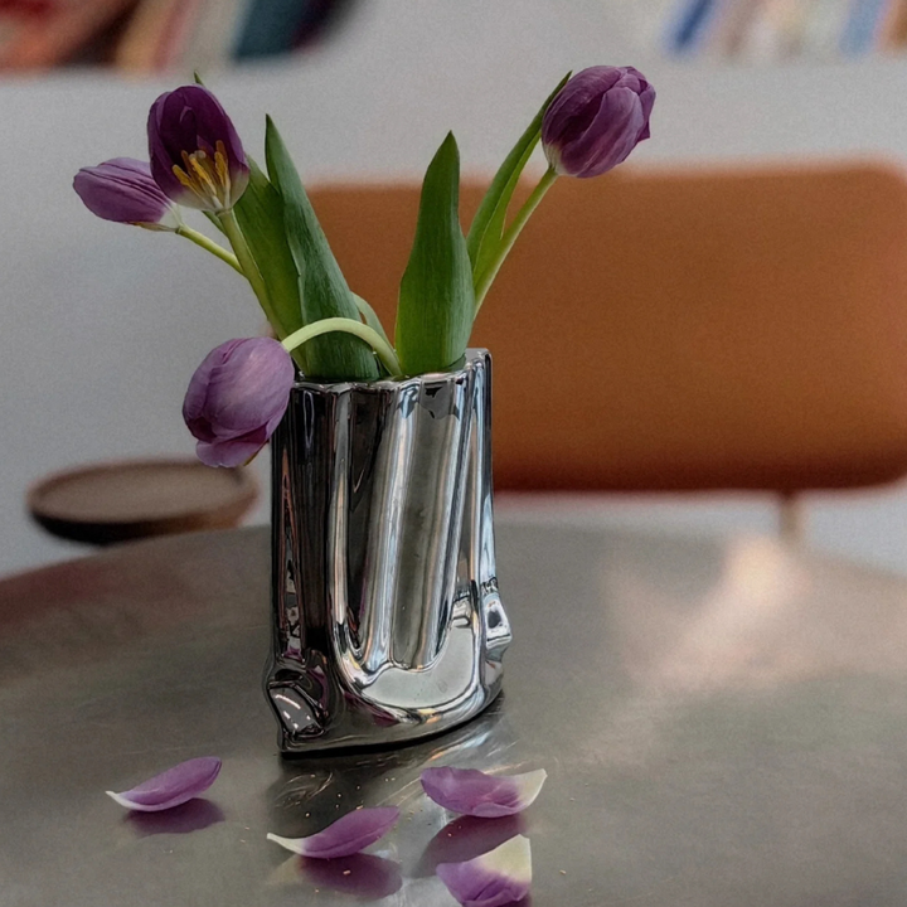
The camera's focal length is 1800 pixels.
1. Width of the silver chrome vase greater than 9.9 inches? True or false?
False
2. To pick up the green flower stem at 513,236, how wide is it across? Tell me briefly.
0.3 inches wide.
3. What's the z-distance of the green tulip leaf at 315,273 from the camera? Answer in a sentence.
I'd estimate 36.1 inches.
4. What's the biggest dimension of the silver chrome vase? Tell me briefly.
7.4 inches.
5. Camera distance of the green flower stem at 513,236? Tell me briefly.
37.6 inches from the camera.
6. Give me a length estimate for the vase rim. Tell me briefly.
Probably 4.1 inches.
